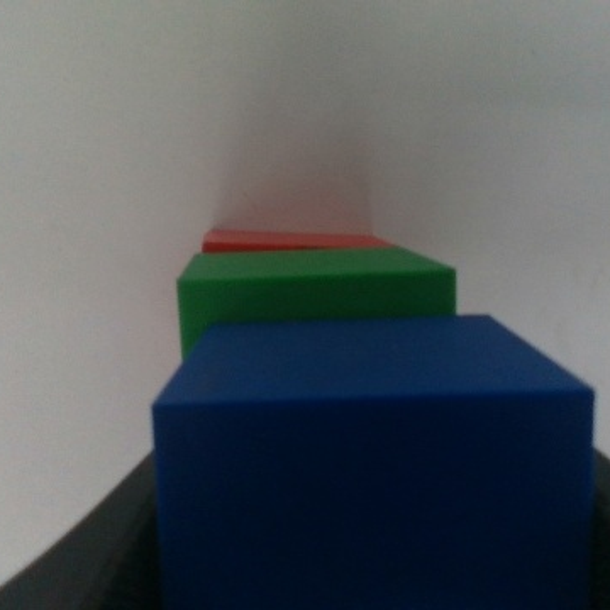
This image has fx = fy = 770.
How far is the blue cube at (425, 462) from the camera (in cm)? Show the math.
Real size ≈ 5.3 cm
Edges: (155, 462), (593, 462)
Size in the image = 593 − 155 = 438 px
Distance = focal length × real size / size in the image = 770 × 5.3 / 438 = 9.3 cm
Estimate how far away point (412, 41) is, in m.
0.23
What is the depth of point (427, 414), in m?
0.09
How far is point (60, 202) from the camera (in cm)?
22.2
